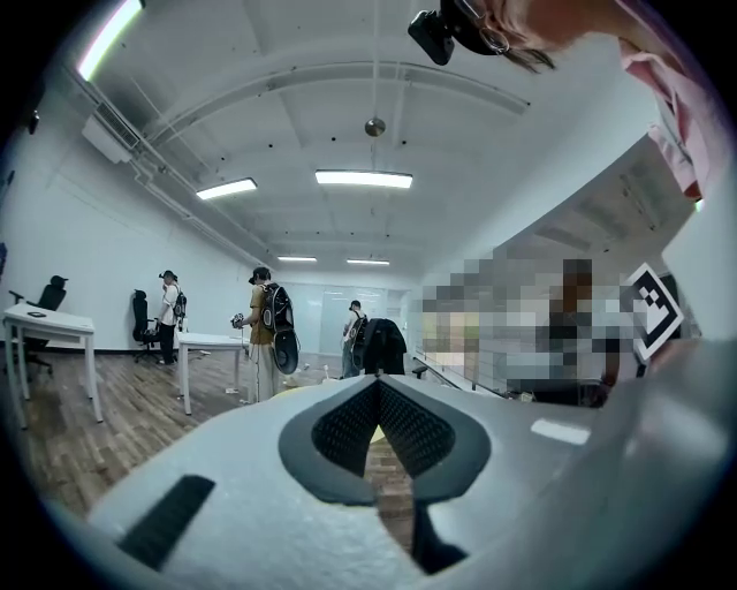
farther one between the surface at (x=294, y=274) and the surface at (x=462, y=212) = the surface at (x=294, y=274)
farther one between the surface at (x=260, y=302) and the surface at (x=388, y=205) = the surface at (x=388, y=205)
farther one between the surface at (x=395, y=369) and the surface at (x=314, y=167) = the surface at (x=314, y=167)
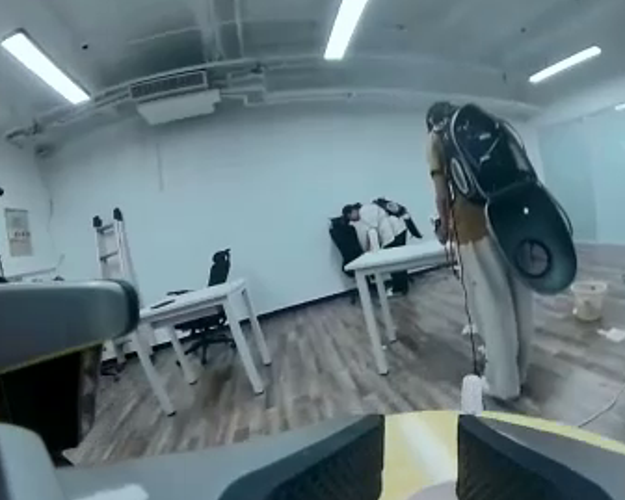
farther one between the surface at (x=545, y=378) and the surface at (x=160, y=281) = the surface at (x=160, y=281)
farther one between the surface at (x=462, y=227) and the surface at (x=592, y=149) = the surface at (x=592, y=149)
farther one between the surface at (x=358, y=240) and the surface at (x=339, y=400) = the surface at (x=358, y=240)
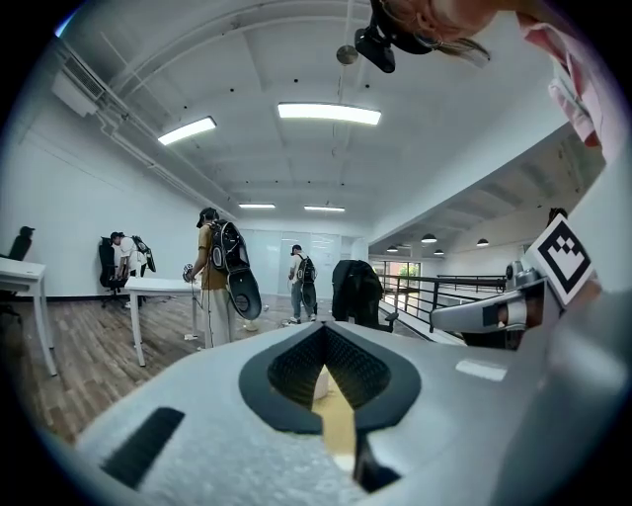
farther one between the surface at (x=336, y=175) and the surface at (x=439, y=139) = the surface at (x=336, y=175)
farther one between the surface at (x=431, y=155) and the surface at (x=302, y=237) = the surface at (x=302, y=237)
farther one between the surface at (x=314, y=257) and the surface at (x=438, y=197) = the surface at (x=314, y=257)
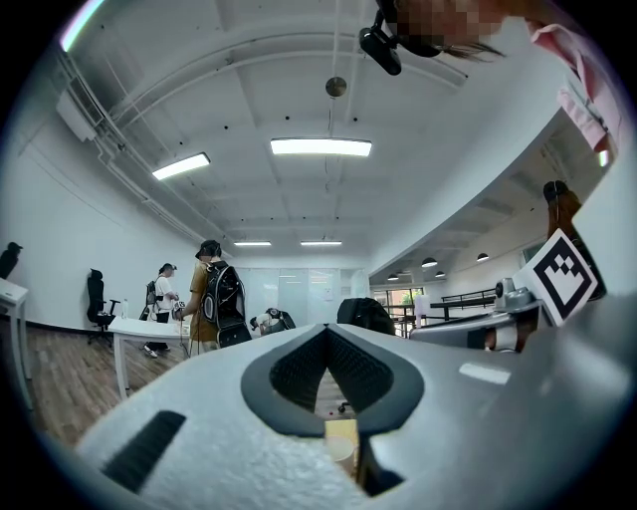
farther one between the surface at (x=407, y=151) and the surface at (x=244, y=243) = the surface at (x=244, y=243)
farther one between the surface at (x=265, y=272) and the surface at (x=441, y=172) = the surface at (x=265, y=272)
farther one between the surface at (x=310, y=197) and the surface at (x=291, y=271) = the surface at (x=291, y=271)
